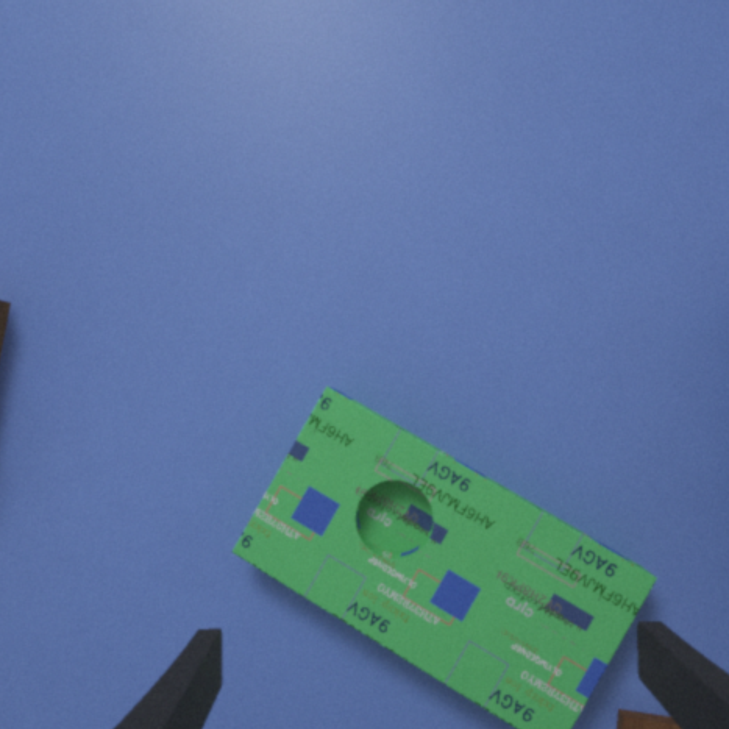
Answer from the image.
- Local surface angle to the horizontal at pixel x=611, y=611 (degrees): 0
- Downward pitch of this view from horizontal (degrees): 83
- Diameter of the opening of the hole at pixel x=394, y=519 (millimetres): 25
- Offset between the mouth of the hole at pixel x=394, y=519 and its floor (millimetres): 8
